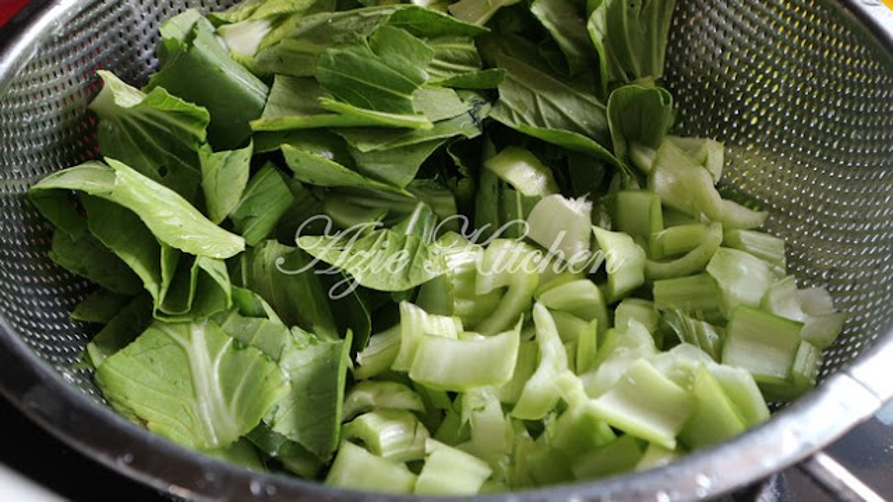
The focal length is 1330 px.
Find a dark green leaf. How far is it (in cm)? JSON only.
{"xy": [148, 207], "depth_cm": 40.5}
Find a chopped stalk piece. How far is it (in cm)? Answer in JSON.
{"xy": [695, 190], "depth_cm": 45.7}
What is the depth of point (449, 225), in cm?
45.7
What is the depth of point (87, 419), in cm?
34.2
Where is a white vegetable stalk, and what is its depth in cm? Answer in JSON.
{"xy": [563, 227], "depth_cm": 44.4}
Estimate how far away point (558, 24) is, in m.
0.471
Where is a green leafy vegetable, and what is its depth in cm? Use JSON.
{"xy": [191, 384], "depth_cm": 39.5}
